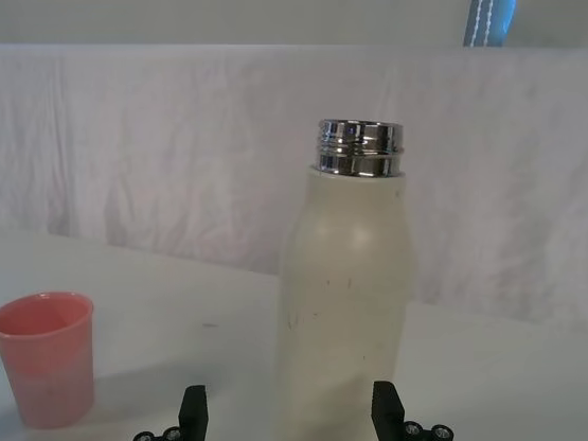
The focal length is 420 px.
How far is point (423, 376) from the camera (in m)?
0.383
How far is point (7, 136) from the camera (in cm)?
75.9
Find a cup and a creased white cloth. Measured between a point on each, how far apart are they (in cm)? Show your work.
Cup: pixel (48, 376), depth ≈ 28.5 cm
Creased white cloth: pixel (175, 151), depth ≈ 65.5 cm
Gap across the image ≈ 25.3 cm
Depth gap = 65.5 − 28.5 = 37.0 cm
Straight-line distance = √(gap across the image² + depth gap²) = √(25.3² + 37.0²) = 44.8 cm
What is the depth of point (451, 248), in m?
0.558
